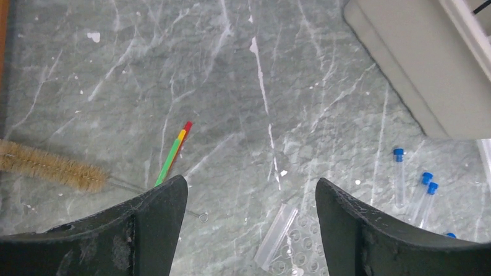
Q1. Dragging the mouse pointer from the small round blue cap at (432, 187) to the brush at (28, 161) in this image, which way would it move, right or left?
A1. Left.

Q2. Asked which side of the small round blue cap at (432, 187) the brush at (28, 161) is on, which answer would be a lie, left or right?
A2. Right.

